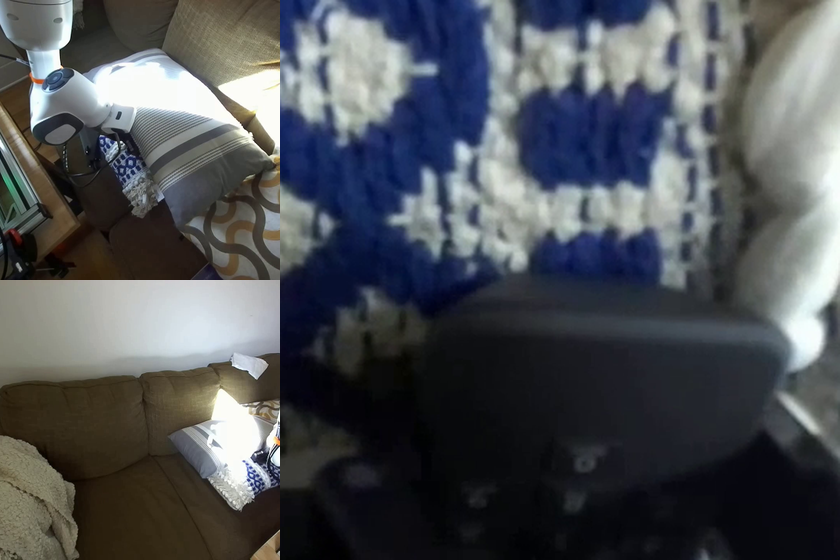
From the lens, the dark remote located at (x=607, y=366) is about 138 millimeters away.
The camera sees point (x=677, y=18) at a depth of 137 millimeters.
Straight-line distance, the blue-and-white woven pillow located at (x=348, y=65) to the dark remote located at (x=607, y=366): 54 millimeters.
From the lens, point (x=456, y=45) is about 142 millimeters away.
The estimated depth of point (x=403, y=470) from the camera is 131 millimeters.
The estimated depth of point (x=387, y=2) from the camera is 141 millimeters.
